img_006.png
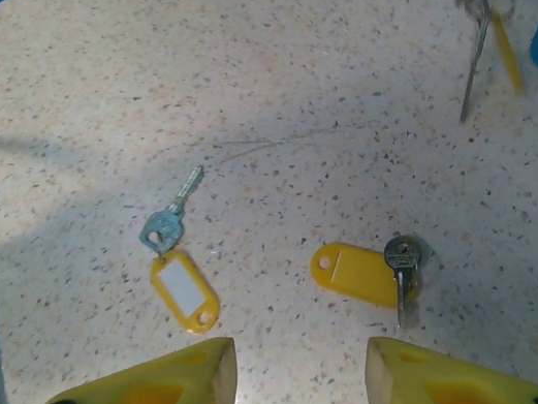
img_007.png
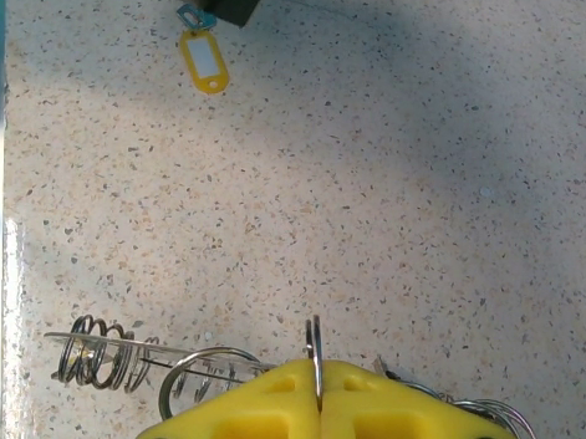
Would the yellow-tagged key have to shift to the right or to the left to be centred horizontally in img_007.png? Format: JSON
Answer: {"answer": "right"}
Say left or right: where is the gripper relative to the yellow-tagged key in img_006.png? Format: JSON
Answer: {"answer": "left"}
